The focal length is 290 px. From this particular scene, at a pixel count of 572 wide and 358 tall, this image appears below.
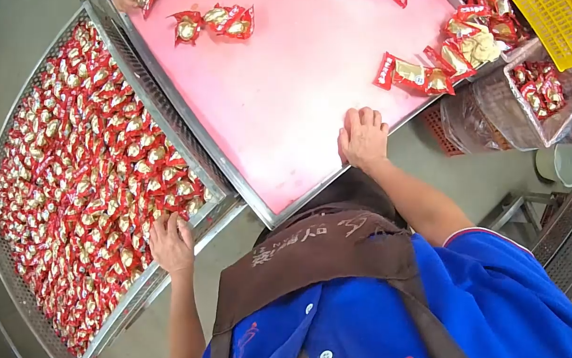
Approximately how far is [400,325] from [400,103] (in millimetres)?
610

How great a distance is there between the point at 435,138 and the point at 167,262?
1.364 meters

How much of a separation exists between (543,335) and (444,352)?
0.070 metres

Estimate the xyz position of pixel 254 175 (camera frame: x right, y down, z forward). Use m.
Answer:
(-0.074, -0.010, 0.683)

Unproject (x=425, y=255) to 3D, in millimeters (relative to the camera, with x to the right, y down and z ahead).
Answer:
(116, 64, 216)

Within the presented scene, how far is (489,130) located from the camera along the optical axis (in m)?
0.910

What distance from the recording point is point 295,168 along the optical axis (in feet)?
2.217

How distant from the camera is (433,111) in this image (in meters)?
1.245

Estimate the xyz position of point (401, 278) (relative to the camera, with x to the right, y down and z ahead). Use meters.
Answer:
(0.086, 0.075, 0.197)

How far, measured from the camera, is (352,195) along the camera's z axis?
644 millimetres

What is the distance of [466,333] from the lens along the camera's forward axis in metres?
0.135

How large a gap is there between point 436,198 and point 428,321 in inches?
9.19

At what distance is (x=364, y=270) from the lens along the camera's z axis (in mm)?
222

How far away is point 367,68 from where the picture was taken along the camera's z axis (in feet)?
2.183

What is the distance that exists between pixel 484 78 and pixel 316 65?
591 millimetres

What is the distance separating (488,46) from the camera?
607 millimetres

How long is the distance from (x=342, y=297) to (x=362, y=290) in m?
0.017

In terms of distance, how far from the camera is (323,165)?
0.673m
